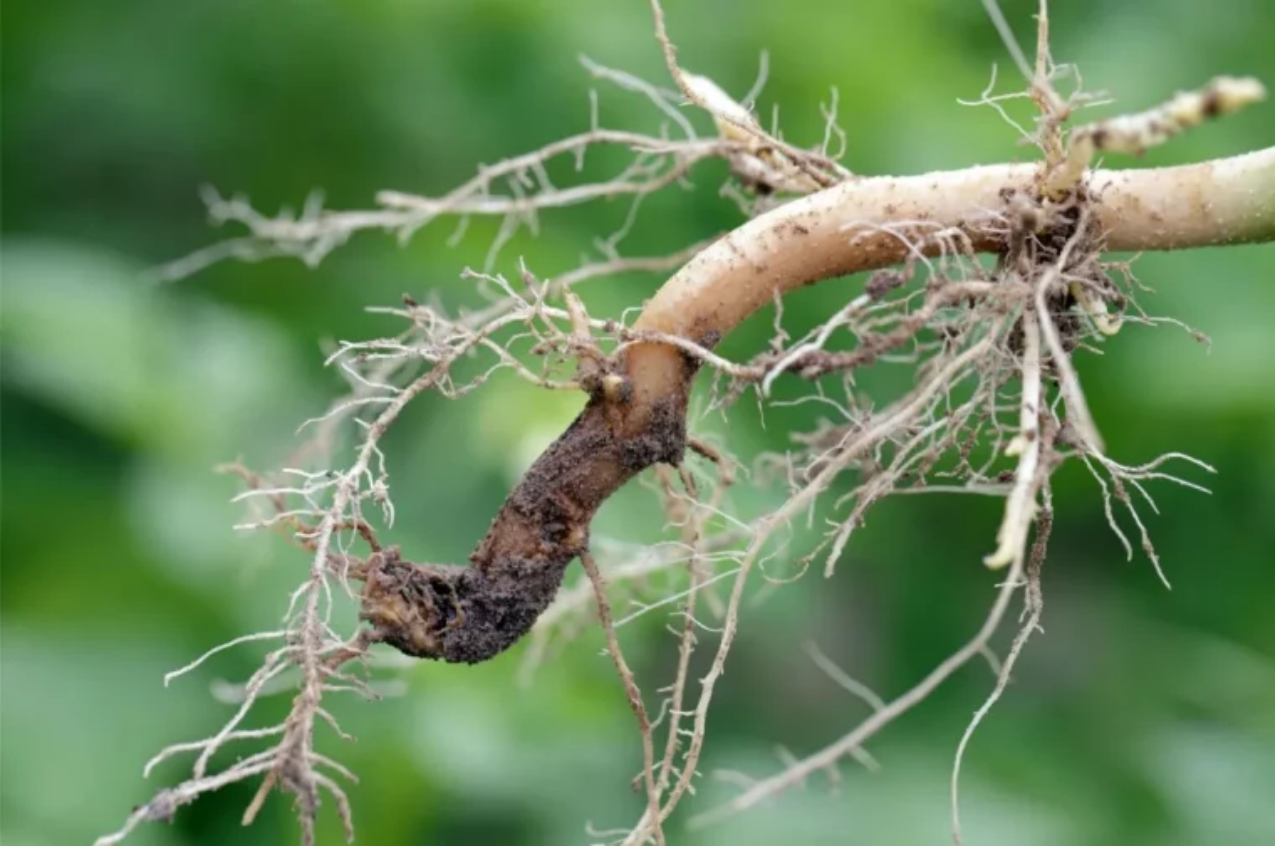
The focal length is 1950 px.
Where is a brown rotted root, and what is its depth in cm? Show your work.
Location: (525, 531)
Endpoints: (398, 648), (690, 370)
Size in the image = √((690 − 398)² + (648 − 370)²) = 403 px
Actual size ≈ 4.0 cm
Depth = focal length × actual size / size in the image = 1950 × 4.0 / 403 = 19.4 cm
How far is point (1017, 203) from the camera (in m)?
0.191
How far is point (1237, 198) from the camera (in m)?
0.188
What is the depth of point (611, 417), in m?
0.192
